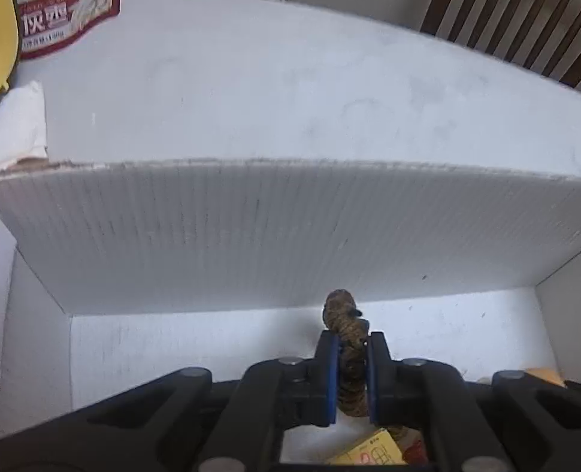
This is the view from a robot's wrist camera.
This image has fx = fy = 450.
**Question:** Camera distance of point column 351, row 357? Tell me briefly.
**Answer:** Along the camera's viewing axis, point column 351, row 357 is 5.6 inches out.

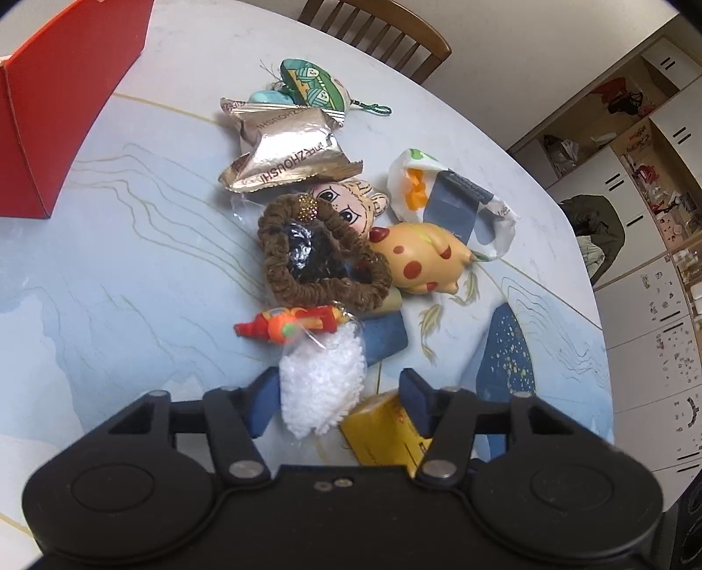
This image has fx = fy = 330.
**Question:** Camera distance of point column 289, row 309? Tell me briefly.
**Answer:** Along the camera's viewing axis, point column 289, row 309 is 5.8 inches out.

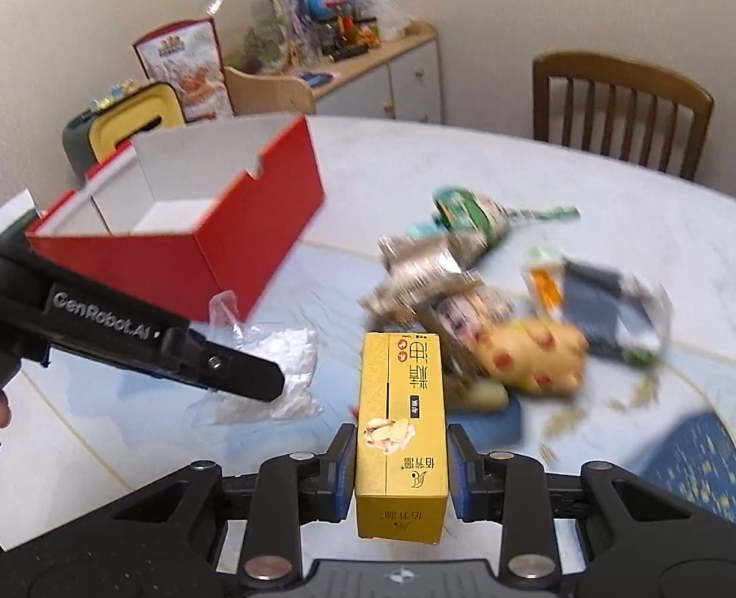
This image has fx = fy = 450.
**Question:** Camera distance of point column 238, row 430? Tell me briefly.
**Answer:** Along the camera's viewing axis, point column 238, row 430 is 11.9 inches out.

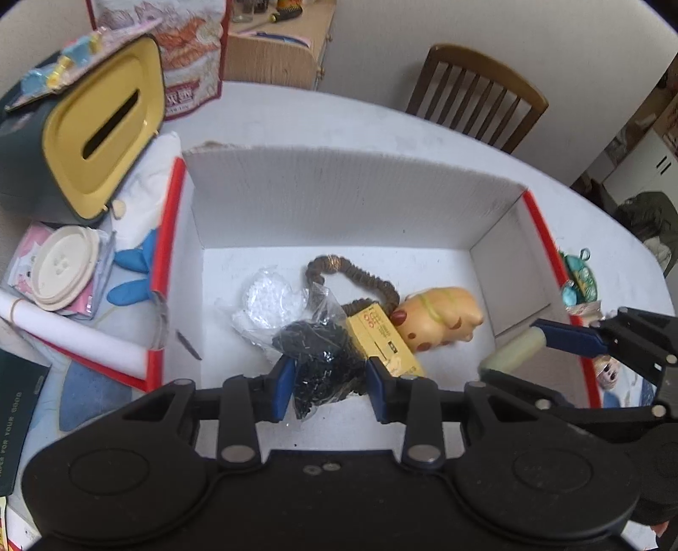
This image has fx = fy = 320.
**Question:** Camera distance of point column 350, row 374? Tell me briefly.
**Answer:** Along the camera's viewing axis, point column 350, row 374 is 5.9 inches out.

